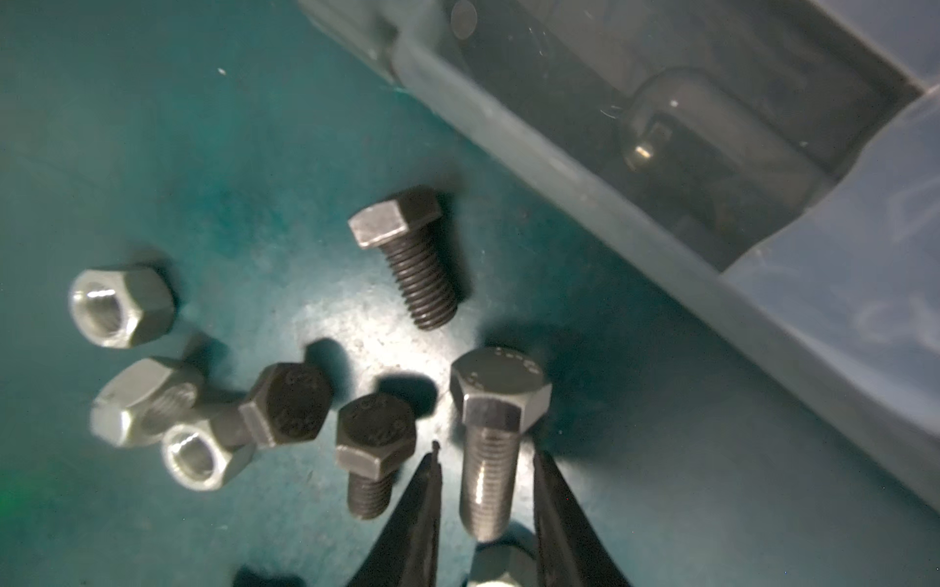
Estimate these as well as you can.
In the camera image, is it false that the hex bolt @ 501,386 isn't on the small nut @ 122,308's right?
yes
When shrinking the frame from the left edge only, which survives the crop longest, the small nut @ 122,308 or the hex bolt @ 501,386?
the hex bolt
